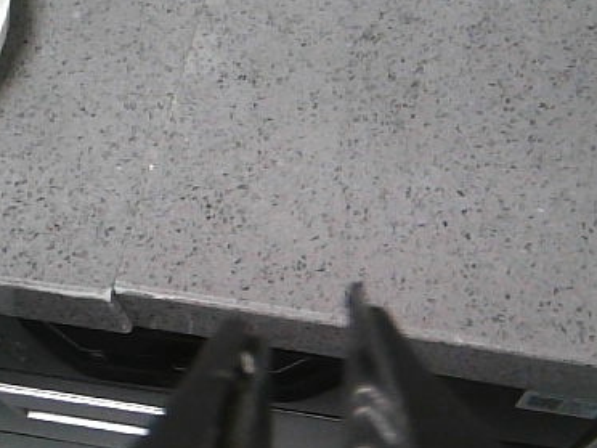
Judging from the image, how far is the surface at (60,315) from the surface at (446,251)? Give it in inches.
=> ~6.4 inches
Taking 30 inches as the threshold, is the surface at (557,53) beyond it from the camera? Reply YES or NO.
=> NO
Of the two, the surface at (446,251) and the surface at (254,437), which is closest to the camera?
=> the surface at (254,437)
